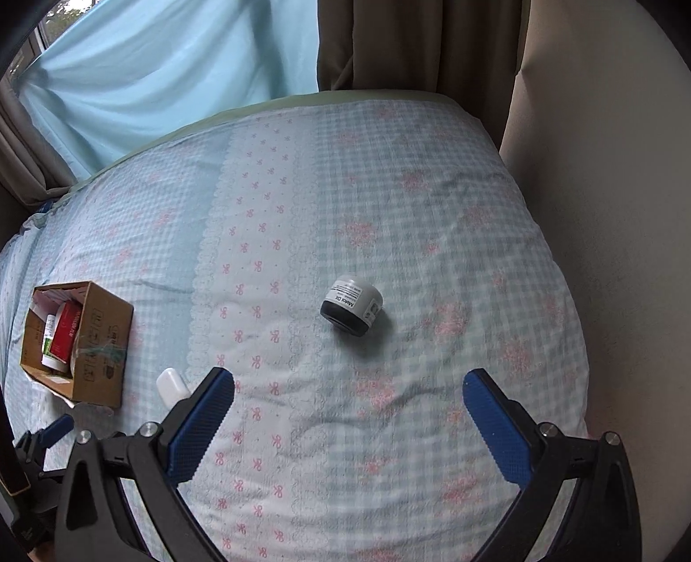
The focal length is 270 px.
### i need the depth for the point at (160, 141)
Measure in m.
Roughly 0.534m from the viewpoint.

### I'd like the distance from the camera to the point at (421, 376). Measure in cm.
It's 25.9cm away.

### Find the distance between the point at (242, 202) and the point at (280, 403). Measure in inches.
The distance is about 11.6in.

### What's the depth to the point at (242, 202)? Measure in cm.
About 38.8cm from the camera.

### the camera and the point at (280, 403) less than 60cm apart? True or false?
True.

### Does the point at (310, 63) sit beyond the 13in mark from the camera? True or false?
True.

